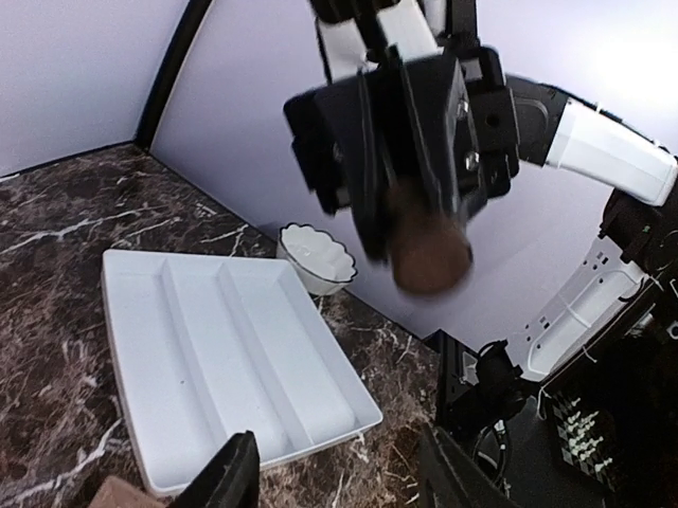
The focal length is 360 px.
### Relative to my fingertips, how far to the side is the white divided tray at [225, 349]?
left: 12.2 cm

### The white divided tray at [225, 349] — how far ahead of the fingertips along the approach axis?
25.0 cm

